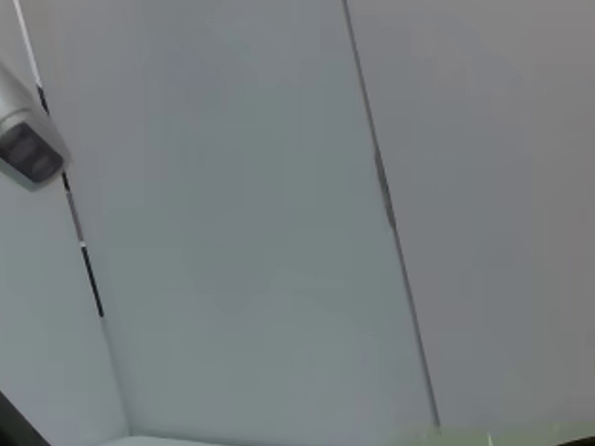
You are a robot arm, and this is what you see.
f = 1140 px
Check: pixel (127, 336) nearer than 500 millimetres to camera? Reply YES or NO. NO
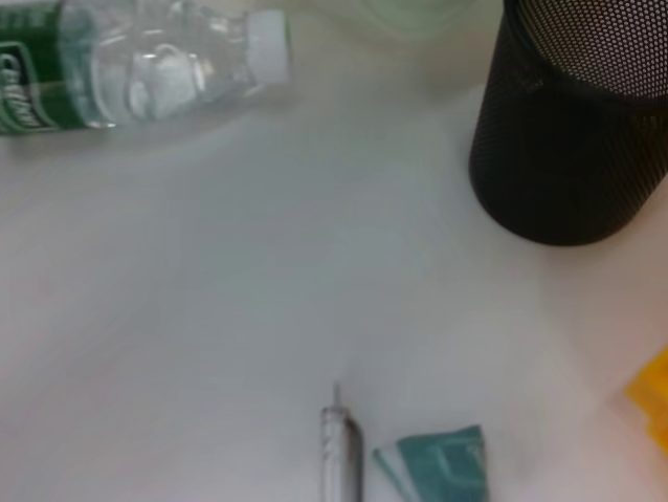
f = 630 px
Check: pixel (618, 477) nearer than 400 millimetres to camera? Reply YES or NO. YES
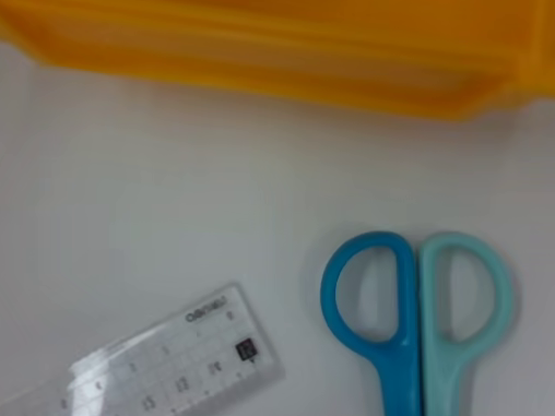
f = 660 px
Check: pixel (184, 201) nearer than 100 millimetres to camera? Reply YES or NO. NO
